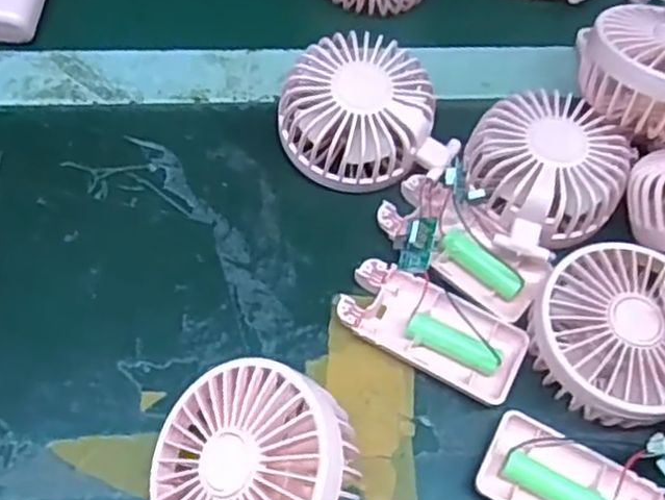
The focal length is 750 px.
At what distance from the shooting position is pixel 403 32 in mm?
488

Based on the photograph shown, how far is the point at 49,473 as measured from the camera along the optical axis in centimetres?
34.3

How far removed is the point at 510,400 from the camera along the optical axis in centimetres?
37.0

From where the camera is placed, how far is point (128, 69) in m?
0.46

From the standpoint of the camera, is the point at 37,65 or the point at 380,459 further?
the point at 37,65

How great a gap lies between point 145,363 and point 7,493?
0.09 meters

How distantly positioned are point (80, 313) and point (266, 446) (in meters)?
0.15

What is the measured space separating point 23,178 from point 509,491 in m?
0.31

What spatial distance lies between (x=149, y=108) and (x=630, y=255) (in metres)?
0.28

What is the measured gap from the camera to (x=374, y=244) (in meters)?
0.41

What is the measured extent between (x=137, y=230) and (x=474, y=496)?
222 millimetres

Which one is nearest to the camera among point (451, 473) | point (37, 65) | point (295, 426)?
point (295, 426)

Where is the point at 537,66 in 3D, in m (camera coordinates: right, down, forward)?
(0.132, -0.118, 0.488)

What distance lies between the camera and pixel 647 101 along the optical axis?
392mm

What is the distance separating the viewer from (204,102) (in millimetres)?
450

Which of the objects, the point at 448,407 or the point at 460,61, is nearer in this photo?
the point at 448,407

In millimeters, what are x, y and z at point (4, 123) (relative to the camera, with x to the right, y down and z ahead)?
(-192, -74, 434)

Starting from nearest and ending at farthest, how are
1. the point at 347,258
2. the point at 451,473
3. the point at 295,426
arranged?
1. the point at 295,426
2. the point at 451,473
3. the point at 347,258

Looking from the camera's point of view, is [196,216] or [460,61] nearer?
[196,216]

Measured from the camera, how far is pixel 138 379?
36.8cm

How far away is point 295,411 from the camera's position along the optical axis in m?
0.29

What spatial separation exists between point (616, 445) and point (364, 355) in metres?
0.13

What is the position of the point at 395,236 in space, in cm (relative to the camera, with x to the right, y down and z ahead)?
(3.4, -0.7, 40.3)
